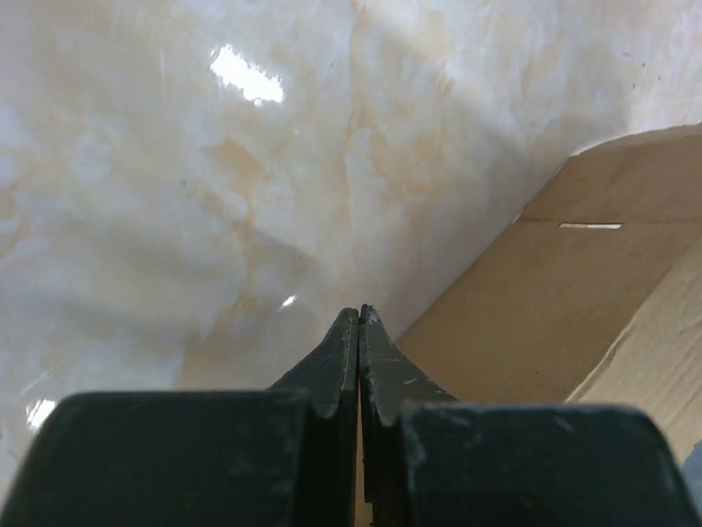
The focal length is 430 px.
Q1. How far does the spot at (22,329) sit from the cardboard at (570,307) in centimetres? A rough figure will do. Number only.
A1. 18

Q2. How far does the spot at (660,155) sit from the spot at (630,130) in centimetres? A rough figure will do. Number only.
A2. 8

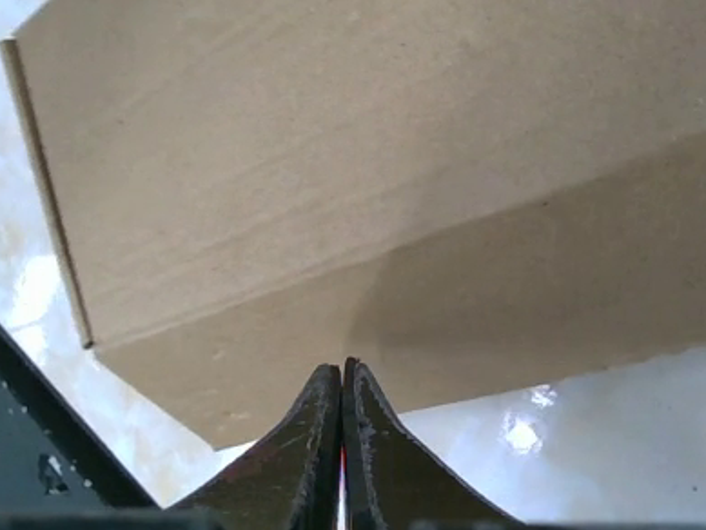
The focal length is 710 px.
Q3. How far does the spot at (412,385) sit from the box at (452,113) in centimetres? A rough figure will do. Number only.
A3. 7

Q4. How far does the spot at (26,396) sit from the spot at (608,39) in centimetres? A rough figure will do. Number only.
A4. 28

